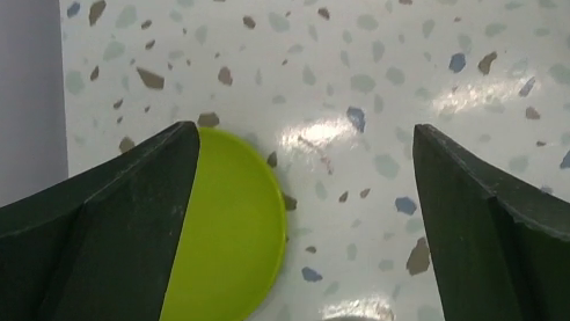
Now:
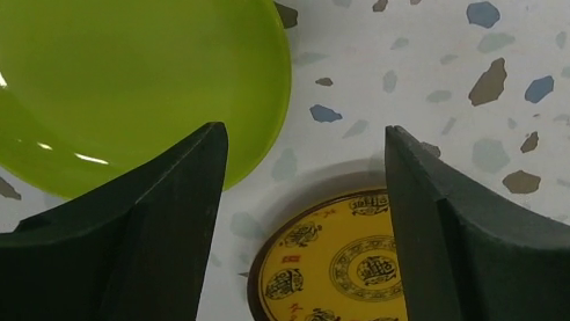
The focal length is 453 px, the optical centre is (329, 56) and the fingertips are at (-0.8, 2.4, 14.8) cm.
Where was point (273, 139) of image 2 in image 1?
[274, 279]
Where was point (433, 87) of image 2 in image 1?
[381, 257]
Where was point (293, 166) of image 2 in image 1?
[289, 320]
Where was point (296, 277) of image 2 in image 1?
out of view
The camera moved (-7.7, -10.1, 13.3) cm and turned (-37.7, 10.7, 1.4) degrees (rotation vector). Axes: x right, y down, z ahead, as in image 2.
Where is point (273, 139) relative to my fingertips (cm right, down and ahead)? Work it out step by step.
Match in image 1: (274, 279)
Lens distortion: small
Corrected for the turn = (274, 279) rotated by (37.7, -10.7, -1.4) degrees = (193, -32)
Disparity in y = -32 − 139 = -171 px
Pixels from centre = -32 − 56 = -88 px
Depth = (focal length × move down − pixels from centre × move ahead) ÷ disparity = (453 × (-10.1) − (-88) × 13.3) ÷ (-171) = (-4575.3 − (-1170.4)) ÷ (-171) = -3404.9 ÷ (-171) = 19.9 cm
Right of the camera = (x − centre x) × depth ÷ focal length = (273 − 329) × 19.9 ÷ 453 = -2.5 cm
Down from the camera = (y − centre y) × depth ÷ focal length = (139 − 56) × 19.9 ÷ 453 = 3.6 cm
Offset = (right, down, depth) − fingertips = (-2.5, 3.6, 19.9) − (-0.8, 2.4, 14.8) = (-1.7, 1.2, 5.1) cm
If I closed now, would that point be between the fingertips? no
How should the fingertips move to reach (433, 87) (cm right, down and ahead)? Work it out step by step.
Match in image 1: (381, 257)
Lens distortion: small
Corrected for the turn = (381, 257) rotated by (37.7, -10.7, -1.4) degrees = (293, -56)
Disparity in y = -56 − 87 = -143 px
Pixels from centre = -56 − 56 = -112 px
Depth = (focal length × move down − pixels from centre × move ahead) ÷ disparity = (453 × (-10.1) − (-112) × 13.3) ÷ (-143) = (-4575.3 − (-1489.6)) ÷ (-143) = -3085.7 ÷ (-143) = 21.6 cm
Right of the camera = (x − centre x) × depth ÷ focal length = (433 − 329) × 21.6 ÷ 453 = 5.0 cm
Down from the camera = (y − centre y) × depth ÷ focal length = (87 − 56) × 21.6 ÷ 453 = 1.5 cm
Offset = (right, down, depth) − fingertips = (5.0, 1.5, 21.6) − (-0.8, 2.4, 14.8) = (5.8, -0.9, 6.8) cm
If I closed now, would that point be between the fingertips? no
